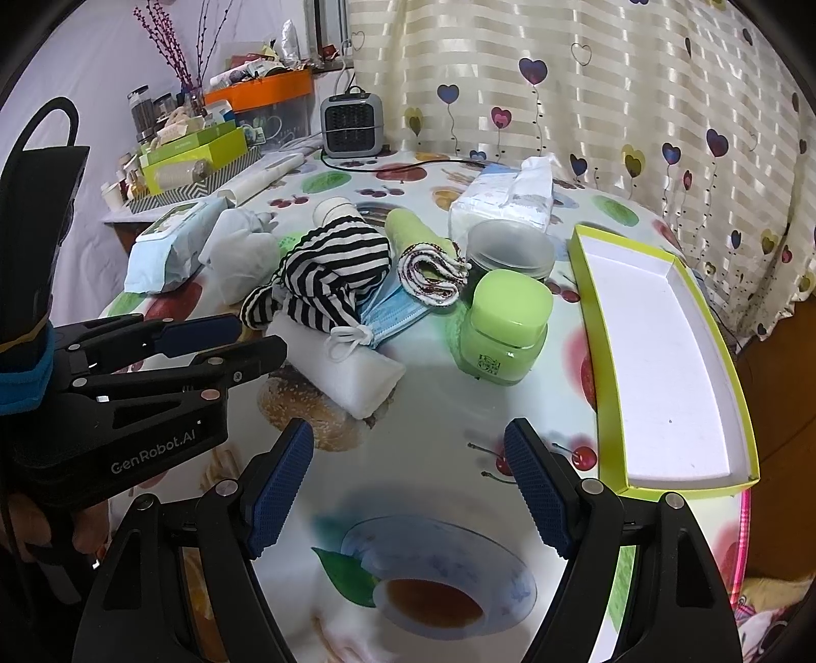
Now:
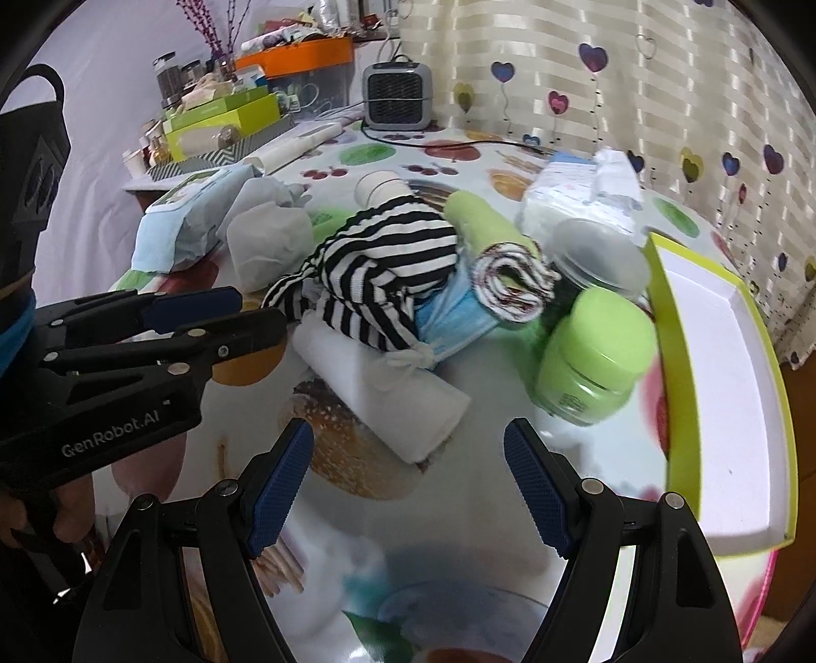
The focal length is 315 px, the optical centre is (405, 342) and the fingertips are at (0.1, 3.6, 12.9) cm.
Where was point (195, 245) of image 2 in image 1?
[180, 268]
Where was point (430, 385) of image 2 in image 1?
[371, 358]
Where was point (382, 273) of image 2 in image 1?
[328, 274]
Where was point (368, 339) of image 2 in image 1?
[322, 326]
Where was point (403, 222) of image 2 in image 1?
[342, 236]
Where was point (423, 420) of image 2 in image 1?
[368, 385]
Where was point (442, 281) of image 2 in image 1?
[376, 278]
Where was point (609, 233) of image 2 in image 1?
[521, 228]
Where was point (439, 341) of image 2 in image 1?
[376, 324]
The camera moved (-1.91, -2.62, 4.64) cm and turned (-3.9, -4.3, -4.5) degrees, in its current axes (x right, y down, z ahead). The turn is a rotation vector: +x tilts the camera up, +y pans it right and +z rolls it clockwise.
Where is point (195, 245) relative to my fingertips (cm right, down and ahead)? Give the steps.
Same point in image 1: (180, 268)
Lens distortion: too large to triangulate
Depth ~ 24.2 cm
Right of the camera ~ -20.3 cm
Down from the camera ~ -9.3 cm
From the fingertips = (right, down, depth) - fingertips = (-20.3, -9.3, 24.2) - (0.1, 3.6, 12.9) = (-20.4, -12.9, 11.3) cm
Would the fingertips close on that exact spot? no
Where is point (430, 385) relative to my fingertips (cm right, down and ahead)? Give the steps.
Same point in image 1: (371, 358)
Lens distortion: small
With the camera's turn undone = (371, 358) rotated by (3.9, 4.3, 4.5) degrees = (394, 335)
Parallax in y = 335 - 385 = -50 px
Pixels from centre = 335 - 342 = -7 px
Depth = (focal length * move down - pixels from centre * move ahead) / parallax = (315 * (-2.62) - (-7) * 4.64) / (-50) = (-825.3 - (-32.48)) / (-50) = -792.82 / (-50) = 15.9 cm
Right of the camera = (x - centre x) * depth / focal length = (430 - 405) * 15.9 / 315 = 1.3 cm
Down from the camera = (y - centre y) * depth / focal length = (385 - 342) * 15.9 / 315 = 2.2 cm
From the fingertips = (right, down, depth) - fingertips = (1.3, 2.2, 15.9) - (0.1, 3.6, 12.9) = (1.2, -1.4, 3.0) cm
Would the fingertips close on that exact spot? no
